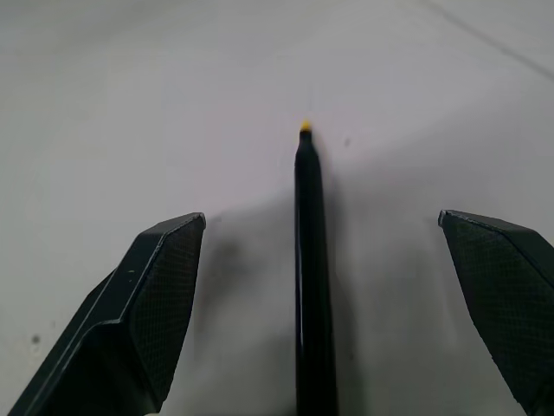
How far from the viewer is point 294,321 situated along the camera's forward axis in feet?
0.324

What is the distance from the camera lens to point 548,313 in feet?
0.198

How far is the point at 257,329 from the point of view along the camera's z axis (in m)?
0.098

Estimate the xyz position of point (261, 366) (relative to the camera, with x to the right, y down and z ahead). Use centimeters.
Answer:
(-0.3, 4.3, 9.3)

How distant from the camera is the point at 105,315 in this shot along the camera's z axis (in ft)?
0.188

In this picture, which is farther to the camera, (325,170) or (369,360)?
(325,170)

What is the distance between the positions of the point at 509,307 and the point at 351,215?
55mm

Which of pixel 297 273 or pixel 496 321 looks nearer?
pixel 496 321

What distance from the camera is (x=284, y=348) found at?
95mm

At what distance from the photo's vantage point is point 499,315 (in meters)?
0.074

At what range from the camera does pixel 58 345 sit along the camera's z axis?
5.6cm

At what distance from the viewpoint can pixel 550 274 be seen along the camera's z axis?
0.202 feet

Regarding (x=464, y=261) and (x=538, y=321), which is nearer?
(x=538, y=321)

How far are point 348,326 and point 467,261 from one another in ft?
0.120

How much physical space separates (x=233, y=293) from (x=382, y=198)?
61 mm

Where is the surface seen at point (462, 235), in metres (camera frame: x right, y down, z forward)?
(0.050, 0.007, 0.089)

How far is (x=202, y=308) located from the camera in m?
0.103

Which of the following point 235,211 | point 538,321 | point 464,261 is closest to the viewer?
point 538,321

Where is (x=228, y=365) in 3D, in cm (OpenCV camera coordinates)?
(-1.2, 4.3, 9.3)

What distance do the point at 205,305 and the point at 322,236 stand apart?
4.2 centimetres

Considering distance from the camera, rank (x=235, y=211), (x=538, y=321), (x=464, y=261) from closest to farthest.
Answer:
(x=538, y=321) < (x=464, y=261) < (x=235, y=211)

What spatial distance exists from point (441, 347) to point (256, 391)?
0.052 meters
